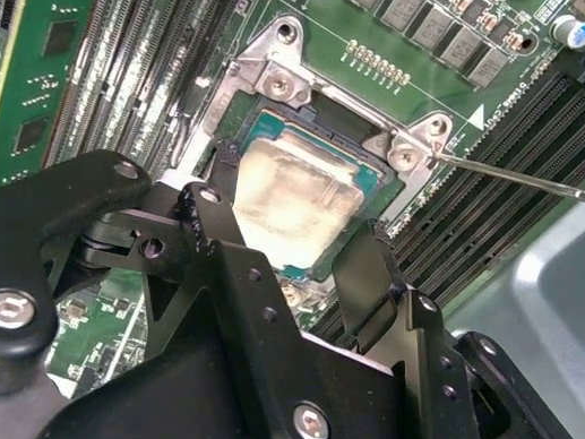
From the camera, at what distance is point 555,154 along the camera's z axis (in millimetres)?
151

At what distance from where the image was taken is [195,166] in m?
0.149

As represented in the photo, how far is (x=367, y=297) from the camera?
13.0 centimetres

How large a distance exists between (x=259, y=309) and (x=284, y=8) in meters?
0.087

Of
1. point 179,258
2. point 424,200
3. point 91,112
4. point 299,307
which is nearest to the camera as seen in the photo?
point 179,258

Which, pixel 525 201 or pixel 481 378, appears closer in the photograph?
pixel 481 378

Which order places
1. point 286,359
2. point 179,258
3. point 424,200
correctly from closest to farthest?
point 286,359 → point 179,258 → point 424,200

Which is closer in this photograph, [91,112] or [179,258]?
[179,258]

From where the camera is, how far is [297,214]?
15.3 centimetres

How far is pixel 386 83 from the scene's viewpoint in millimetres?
137

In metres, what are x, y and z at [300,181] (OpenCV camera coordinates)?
(0.002, -0.012, 0.147)

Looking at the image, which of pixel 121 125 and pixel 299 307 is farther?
pixel 299 307

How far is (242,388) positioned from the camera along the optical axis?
0.217 feet

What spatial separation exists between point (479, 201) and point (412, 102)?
46 millimetres

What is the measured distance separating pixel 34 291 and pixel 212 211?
50 mm

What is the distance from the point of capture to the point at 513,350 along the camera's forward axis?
16.3 centimetres

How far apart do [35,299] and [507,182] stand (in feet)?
0.483

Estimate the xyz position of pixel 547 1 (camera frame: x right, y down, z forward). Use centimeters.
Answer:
(6.9, -5.9, 12.7)

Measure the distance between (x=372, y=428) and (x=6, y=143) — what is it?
0.112 m

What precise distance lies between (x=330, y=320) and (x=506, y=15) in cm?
12.6

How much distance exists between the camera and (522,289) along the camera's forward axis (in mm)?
172

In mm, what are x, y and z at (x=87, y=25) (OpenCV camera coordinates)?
(-56, -53, 120)

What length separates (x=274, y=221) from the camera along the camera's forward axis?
153 mm
